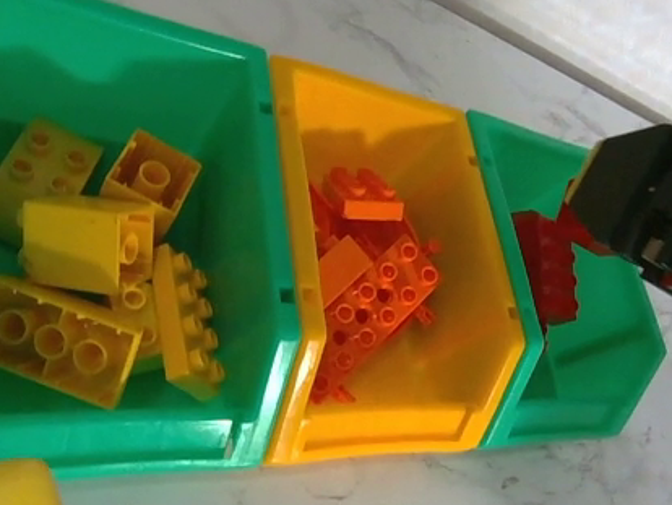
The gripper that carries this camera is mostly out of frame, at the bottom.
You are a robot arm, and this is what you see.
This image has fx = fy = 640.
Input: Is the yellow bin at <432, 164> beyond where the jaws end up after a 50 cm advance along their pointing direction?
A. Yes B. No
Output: B.
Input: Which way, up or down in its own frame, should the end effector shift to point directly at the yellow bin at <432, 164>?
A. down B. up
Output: A.
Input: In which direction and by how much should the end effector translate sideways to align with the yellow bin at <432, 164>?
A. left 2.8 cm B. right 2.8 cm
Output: B.
